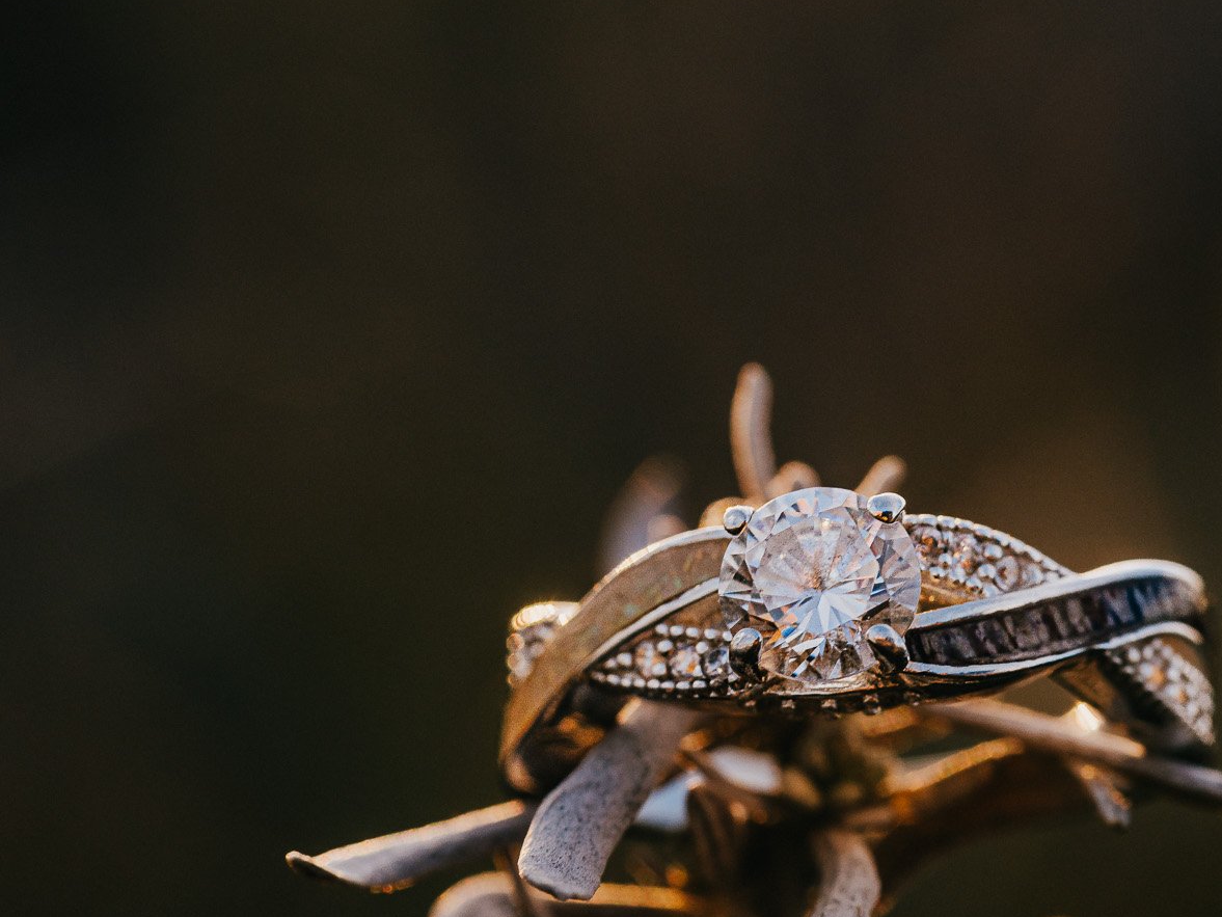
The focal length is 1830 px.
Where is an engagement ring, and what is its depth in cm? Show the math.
Pixel: (859, 621)
Endpoints: (515, 627), (1203, 621)
Span in the image = √((1203 − 515)² + (627 − 621)²) = 688 px
Physical span ≈ 1.9 cm
Distance from the camera = focal length × physical span ÷ span in the image = 1830 × 1.9 ÷ 688 = 5.1 cm
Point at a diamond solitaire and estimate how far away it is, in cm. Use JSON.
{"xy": [818, 583], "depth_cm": 4.9}
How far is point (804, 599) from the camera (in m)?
0.049
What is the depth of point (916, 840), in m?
0.059
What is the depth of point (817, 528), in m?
0.051
